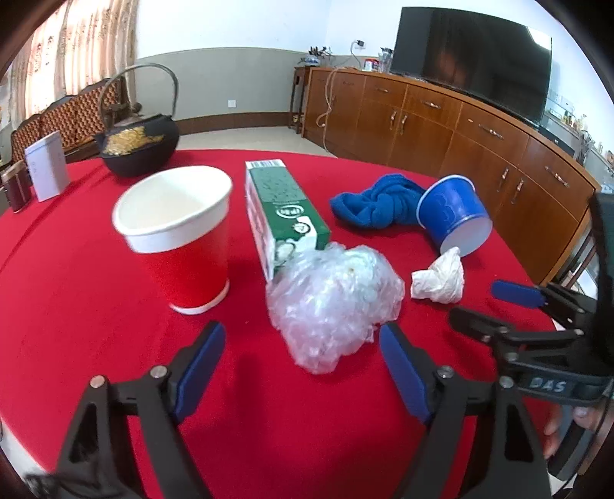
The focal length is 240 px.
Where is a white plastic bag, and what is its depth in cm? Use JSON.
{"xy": [327, 300], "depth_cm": 11.7}
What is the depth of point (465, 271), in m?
0.212
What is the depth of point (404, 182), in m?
0.224
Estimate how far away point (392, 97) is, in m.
1.101
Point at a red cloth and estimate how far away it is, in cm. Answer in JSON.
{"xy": [271, 430], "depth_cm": 10.2}
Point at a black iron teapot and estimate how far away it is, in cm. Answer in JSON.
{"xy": [135, 146], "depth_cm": 25.0}
